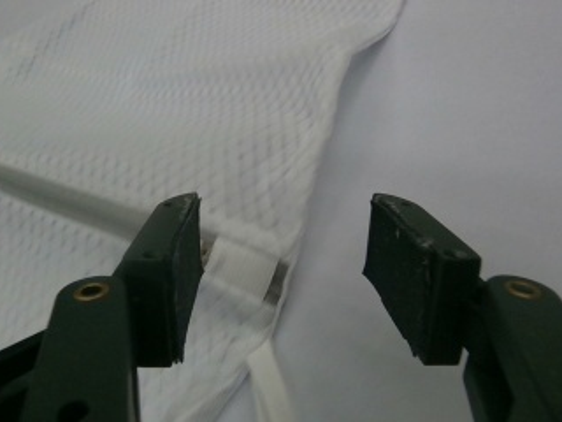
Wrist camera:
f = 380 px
- Tell me how far into the scene the bag at (155, 113) sits, measured from the camera. Report lengths in centimetres.
- ~22.1 centimeters
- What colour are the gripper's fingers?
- The gripper's fingers are black.
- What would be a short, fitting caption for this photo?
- Gripper over textured fabric item
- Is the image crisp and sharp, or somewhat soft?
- The image is somewhat soft and lacks crisp detail.
- What's the spatial distance between the bag at (155, 113) and the spot at pixel (155, 46) in centimetres?
- ~7.4 centimeters
